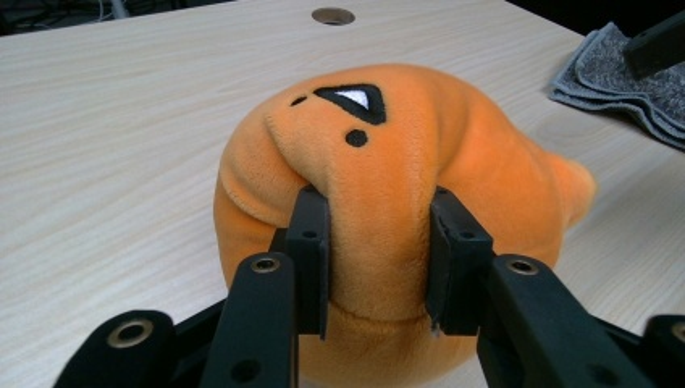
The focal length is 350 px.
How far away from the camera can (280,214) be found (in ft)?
0.347

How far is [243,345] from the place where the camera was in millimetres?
50

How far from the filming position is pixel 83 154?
225mm

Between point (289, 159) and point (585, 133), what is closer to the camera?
point (289, 159)

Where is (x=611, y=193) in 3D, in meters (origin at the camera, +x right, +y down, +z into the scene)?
(0.187, -0.001, 0.242)

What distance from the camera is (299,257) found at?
7.5cm

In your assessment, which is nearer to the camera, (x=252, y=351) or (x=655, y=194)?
(x=252, y=351)

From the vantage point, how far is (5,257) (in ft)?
0.572

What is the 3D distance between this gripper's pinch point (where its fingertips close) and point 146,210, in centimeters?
14.9

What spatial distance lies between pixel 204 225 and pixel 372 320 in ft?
0.446

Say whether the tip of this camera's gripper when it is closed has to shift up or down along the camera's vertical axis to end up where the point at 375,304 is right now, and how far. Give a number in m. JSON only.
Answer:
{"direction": "down", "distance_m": 0.021}

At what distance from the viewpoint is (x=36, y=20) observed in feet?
5.453

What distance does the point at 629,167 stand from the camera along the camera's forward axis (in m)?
0.262

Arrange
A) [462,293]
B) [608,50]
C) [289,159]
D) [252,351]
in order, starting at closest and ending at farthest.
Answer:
[252,351] < [462,293] < [289,159] < [608,50]

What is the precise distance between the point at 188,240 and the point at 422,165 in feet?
0.480

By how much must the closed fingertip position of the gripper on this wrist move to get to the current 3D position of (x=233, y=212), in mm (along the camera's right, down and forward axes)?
(-45, -2, 1)

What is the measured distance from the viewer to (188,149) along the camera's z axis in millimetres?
235

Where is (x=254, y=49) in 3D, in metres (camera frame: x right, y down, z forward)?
(-0.084, -0.139, 0.334)

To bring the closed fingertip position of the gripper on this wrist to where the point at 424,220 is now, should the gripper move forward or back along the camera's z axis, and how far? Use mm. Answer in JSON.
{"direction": "back", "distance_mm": 24}

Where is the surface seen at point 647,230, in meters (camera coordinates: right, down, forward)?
(0.194, 0.023, 0.222)

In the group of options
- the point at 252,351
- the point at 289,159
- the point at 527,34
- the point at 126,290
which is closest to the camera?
the point at 252,351

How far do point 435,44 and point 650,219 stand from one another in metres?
0.250

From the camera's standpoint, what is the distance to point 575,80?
317 millimetres

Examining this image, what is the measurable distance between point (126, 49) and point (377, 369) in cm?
35.2

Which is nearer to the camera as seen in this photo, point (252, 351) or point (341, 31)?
point (252, 351)

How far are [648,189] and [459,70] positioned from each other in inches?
7.15

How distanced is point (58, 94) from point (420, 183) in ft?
0.992
